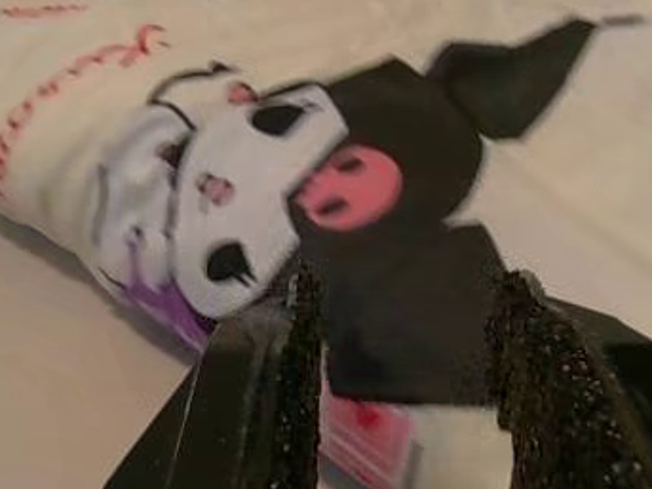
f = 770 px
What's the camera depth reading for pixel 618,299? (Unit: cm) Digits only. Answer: 21.5
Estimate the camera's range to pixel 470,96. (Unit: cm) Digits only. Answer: 30.6
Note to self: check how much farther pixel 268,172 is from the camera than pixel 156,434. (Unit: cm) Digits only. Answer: 23.0
